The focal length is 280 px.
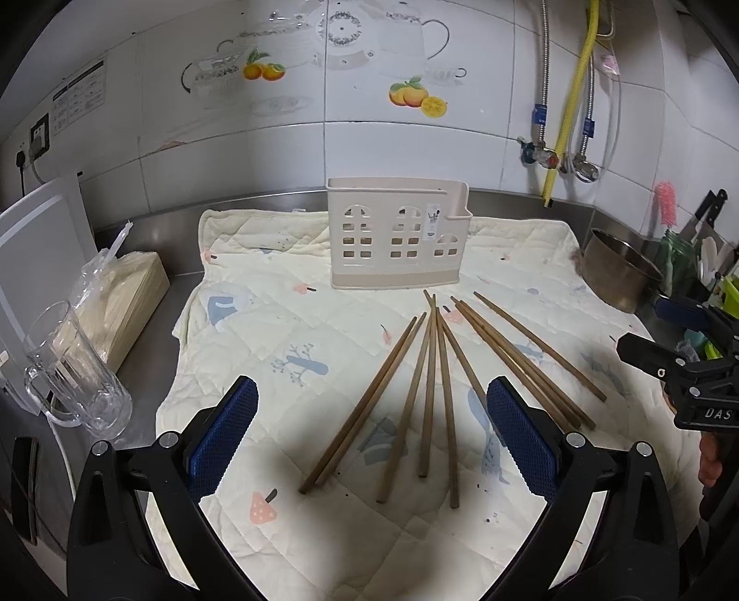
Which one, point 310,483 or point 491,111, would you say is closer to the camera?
point 310,483

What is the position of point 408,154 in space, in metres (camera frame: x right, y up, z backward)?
(0.060, 0.239, -0.425)

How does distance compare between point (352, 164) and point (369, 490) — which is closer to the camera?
point (369, 490)

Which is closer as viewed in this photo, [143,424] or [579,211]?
[143,424]

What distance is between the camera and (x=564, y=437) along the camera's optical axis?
6.3 centimetres

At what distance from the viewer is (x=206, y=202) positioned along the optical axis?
39.1cm

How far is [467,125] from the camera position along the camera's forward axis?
1.331 feet

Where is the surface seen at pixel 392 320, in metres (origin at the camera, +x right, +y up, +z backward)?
(0.024, -0.026, -0.346)

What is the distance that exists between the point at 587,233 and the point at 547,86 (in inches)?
15.38

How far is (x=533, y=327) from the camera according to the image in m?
0.34

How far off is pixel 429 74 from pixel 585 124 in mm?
350

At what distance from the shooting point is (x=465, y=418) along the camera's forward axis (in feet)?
0.77

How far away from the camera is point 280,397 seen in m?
0.25

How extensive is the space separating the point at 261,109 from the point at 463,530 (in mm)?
546

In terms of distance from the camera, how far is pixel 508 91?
368 millimetres

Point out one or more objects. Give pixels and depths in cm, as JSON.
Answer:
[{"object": "wooden chopsticks", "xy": [430, 387], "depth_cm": 26.1}, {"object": "beige utensil holder", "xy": [397, 234], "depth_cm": 35.1}, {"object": "mat", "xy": [259, 333], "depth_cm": 31.4}, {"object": "bench", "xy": [153, 352], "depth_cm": 28.5}]

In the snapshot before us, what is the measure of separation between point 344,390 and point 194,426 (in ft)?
0.65

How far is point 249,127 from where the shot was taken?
350mm
